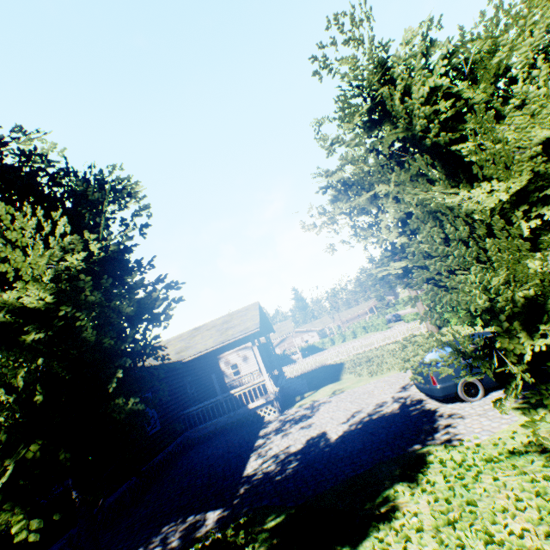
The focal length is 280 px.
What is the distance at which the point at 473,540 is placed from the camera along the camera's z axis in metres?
3.61

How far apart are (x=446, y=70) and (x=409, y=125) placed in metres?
0.83

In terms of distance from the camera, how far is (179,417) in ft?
46.3

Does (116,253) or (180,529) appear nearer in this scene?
(116,253)

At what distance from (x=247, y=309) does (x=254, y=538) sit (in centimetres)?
1420

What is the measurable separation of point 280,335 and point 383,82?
39930 mm

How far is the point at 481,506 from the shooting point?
4.08m

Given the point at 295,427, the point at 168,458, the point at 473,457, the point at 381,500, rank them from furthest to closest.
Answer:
the point at 168,458 → the point at 295,427 → the point at 473,457 → the point at 381,500

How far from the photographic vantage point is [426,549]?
3689mm

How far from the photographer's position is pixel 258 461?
28.5 ft

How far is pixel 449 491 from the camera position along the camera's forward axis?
4617 millimetres

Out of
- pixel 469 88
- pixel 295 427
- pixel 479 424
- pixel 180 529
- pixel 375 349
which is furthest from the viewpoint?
pixel 375 349

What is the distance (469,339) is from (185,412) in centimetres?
1426

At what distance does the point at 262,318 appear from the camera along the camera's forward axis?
22297 millimetres

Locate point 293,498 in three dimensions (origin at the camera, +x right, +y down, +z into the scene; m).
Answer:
(0.41, 4.93, 6.05)

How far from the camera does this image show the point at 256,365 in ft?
105

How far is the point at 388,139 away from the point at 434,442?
6.78 meters

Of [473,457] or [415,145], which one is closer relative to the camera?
[415,145]

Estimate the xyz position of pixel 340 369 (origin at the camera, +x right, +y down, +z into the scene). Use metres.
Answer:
(5.05, 7.23, 21.14)

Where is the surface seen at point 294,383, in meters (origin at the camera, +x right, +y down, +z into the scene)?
(1.28, 7.20, 18.22)

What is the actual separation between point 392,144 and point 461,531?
572 cm

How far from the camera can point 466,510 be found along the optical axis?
4113 millimetres

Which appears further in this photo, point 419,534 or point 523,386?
point 523,386
